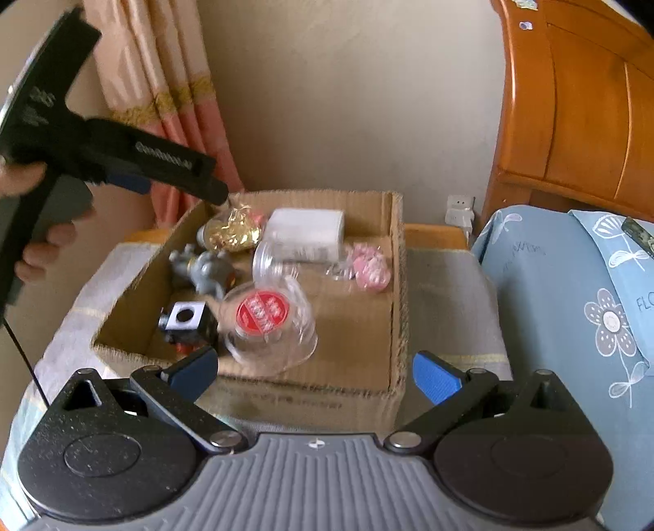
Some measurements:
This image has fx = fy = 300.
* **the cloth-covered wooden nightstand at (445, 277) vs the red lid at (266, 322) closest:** the red lid
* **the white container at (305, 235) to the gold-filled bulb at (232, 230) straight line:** 3.2 inches
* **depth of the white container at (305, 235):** 12.9 inches
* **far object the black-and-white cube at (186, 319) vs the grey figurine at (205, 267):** the grey figurine
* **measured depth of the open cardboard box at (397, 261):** 10.1 inches
